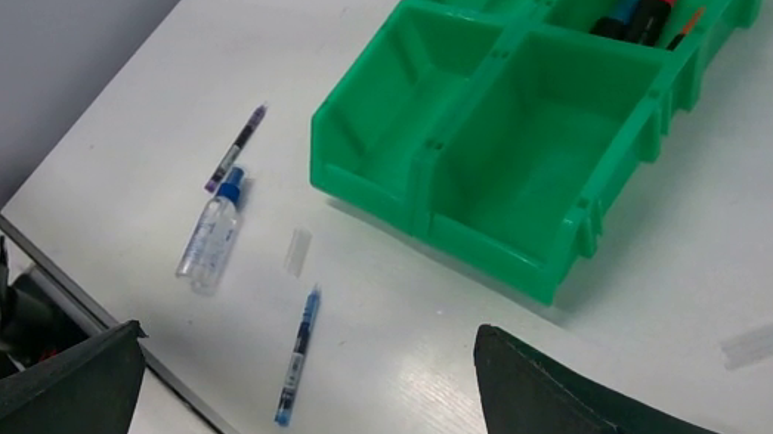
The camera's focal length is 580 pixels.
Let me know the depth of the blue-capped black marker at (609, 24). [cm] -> 48.3cm
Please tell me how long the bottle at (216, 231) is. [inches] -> 5.2in
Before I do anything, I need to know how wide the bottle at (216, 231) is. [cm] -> 3.9cm
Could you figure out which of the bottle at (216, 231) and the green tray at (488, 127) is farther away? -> The bottle
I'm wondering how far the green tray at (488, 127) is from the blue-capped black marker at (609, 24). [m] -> 0.152m
